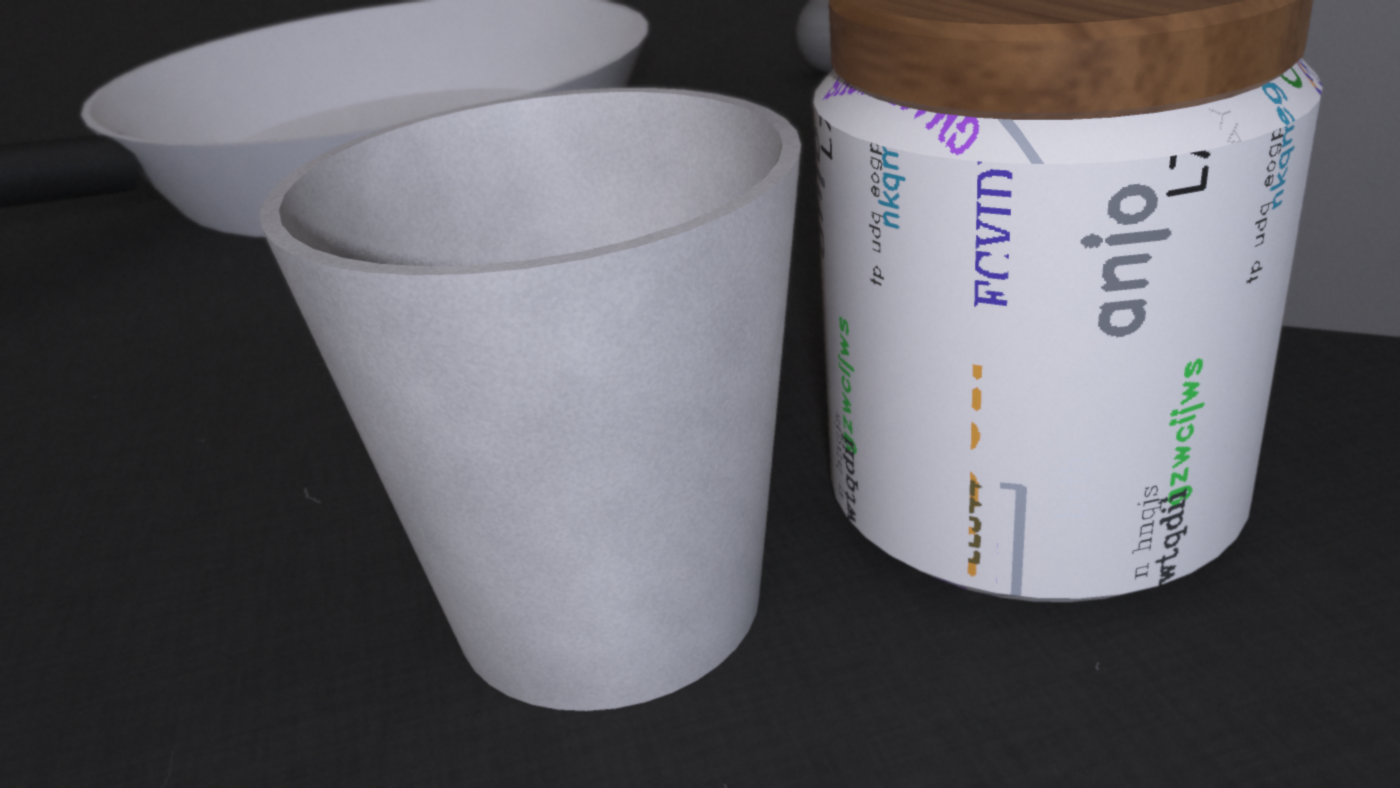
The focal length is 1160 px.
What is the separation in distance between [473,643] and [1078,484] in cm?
11.5

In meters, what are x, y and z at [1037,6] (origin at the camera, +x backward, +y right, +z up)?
(-0.186, 0.054, 0.062)

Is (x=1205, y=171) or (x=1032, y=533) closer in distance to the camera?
(x=1205, y=171)

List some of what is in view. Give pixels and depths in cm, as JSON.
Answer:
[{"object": "pan", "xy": [314, 97], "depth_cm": 59.5}, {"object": "jar", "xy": [1057, 278], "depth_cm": 18.9}]

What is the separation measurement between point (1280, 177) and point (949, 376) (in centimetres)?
6.2

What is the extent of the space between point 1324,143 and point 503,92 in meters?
0.41

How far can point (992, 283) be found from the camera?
193 millimetres

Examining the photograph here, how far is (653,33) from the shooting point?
695mm

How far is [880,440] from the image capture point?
226 millimetres

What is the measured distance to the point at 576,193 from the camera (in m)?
0.24

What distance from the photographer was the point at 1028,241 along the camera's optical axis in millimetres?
187

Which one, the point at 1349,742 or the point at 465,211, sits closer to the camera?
the point at 1349,742

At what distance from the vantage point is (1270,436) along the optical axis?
0.27 metres

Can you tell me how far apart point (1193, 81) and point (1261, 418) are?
7.6 centimetres

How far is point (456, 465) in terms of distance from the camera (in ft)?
0.60

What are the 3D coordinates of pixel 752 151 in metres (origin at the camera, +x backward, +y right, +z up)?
(-0.213, 0.010, 0.044)

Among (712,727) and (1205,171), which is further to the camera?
(712,727)

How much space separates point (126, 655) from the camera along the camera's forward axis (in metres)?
0.24
